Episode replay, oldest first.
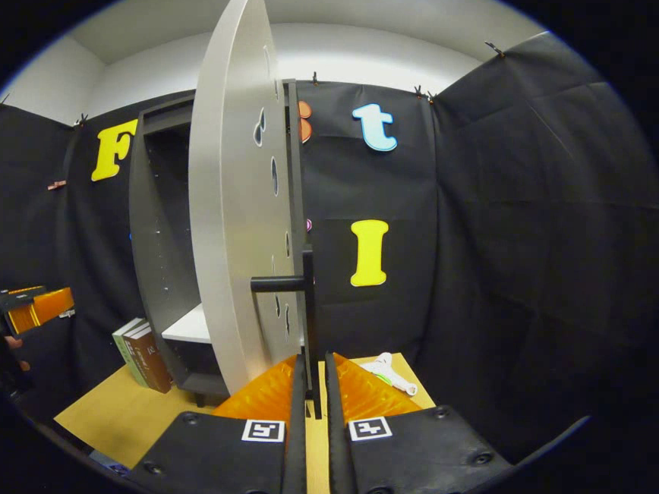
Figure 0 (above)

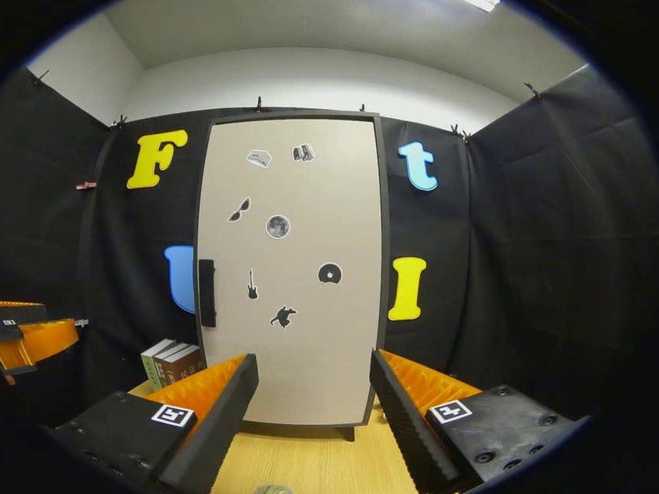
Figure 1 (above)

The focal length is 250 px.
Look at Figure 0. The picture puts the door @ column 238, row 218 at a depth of 10.7 cm.
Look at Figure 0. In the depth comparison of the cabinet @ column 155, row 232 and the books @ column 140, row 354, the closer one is the cabinet.
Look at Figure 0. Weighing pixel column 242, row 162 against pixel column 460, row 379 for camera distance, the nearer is pixel column 242, row 162.
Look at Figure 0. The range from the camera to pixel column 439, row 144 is 90.5 cm.
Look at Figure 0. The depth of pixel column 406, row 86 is 88.9 cm.
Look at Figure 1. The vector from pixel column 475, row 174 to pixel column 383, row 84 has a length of 75.3 cm.
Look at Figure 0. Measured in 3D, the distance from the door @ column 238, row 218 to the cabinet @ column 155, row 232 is 41.9 cm.
